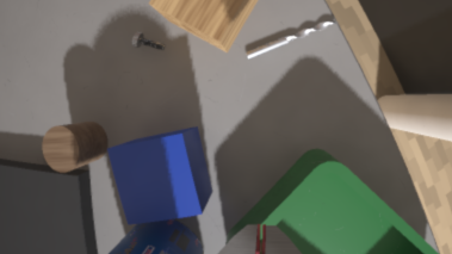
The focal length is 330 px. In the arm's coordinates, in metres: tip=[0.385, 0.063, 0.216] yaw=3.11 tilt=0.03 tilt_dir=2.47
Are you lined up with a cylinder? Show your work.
Cylinder: pixel (74, 146)
Where the gripper would land: (259, 171)
Gap right in the image ~ -0.126 m
Gap up in the image ~ 0.022 m
Image right, in the arm's axes = (cos(yaw), sin(yaw)) = (cos(3.11), sin(3.11)) = (-1.000, 0.032)
Image up, in the arm's axes = (-sin(yaw), cos(yaw)) = (-0.032, -1.000)
Move = gap right * image right + gap up * image up = -0.126 * (-1.000, 0.032) + 0.022 * (-0.032, -1.000) = (0.125, -0.026) m
Goal = tip + move = (0.385, 0.063) + (0.125, -0.026) = (0.510, 0.037) m
Distance to move = sqrt(0.125**2 + (-0.026)**2) = 0.128 m
Lined up (within 0.02 m)? 0.128 >= 0.02, so no
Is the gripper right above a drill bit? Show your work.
Drill bit: pixel (286, 39)
Where the gripper would land: (259, 171)
Gap right in the image ~ 0.018 m
Gap up in the image ~ 0.100 m
Image right, in the arm's axes = (cos(yaw), sin(yaw)) = (cos(3.11), sin(3.11)) = (-1.000, 0.032)
Image up, in the arm's axes = (-sin(yaw), cos(yaw)) = (-0.032, -1.000)
Move = gap right * image right + gap up * image up = 0.018 * (-1.000, 0.032) + 0.100 * (-0.032, -1.000) = (-0.021, -0.099) m
Goal = tip + move = (0.385, 0.063) + (-0.021, -0.099) = (0.364, -0.036) m
Distance to move = sqrt((-0.021)**2 + (-0.099)**2) = 0.101 m
Lined up (within 0.02 m)? 0.101 >= 0.02, so no
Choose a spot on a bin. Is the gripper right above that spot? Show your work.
Bin: pixel (352, 246)
Where the gripper would land: (259, 171)
Gap right in the image ~ 0.076 m
Gap up in the image ~ -0.063 m
Image right, in the arm's axes = (cos(yaw), sin(yaw)) = (cos(3.11), sin(3.11)) = (-1.000, 0.032)
Image up, in the arm's axes = (-sin(yaw), cos(yaw)) = (-0.032, -1.000)
Move = gap right * image right + gap up * image up = 0.076 * (-1.000, 0.032) + (-0.063) * (-0.032, -1.000) = (-0.074, 0.065) m
Goal = tip + move = (0.385, 0.063) + (-0.074, 0.065) = (0.311, 0.128) m
Distance to move = sqrt((-0.074)**2 + 0.065**2) = 0.098 m
Lined up (within 0.02 m)? 0.098 >= 0.02, so no
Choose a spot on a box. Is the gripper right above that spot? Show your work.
Box: pixel (13, 228)
Where the gripper would land: (259, 171)
Gap right in the image ~ -0.222 m
Gap up in the image ~ -0.064 m
Image right, in the arm's axes = (cos(yaw), sin(yaw)) = (cos(3.11), sin(3.11)) = (-1.000, 0.032)
Image up, in the arm's axes = (-sin(yaw), cos(yaw)) = (-0.032, -1.000)
Move = gap right * image right + gap up * image up = -0.222 * (-1.000, 0.032) + (-0.064) * (-0.032, -1.000) = (0.224, 0.057) m
Goal = tip + move = (0.385, 0.063) + (0.224, 0.057) = (0.609, 0.120) m
Distance to move = sqrt(0.224**2 + 0.057**2) = 0.231 m
Lined up (within 0.02 m)? 0.231 >= 0.02, so no
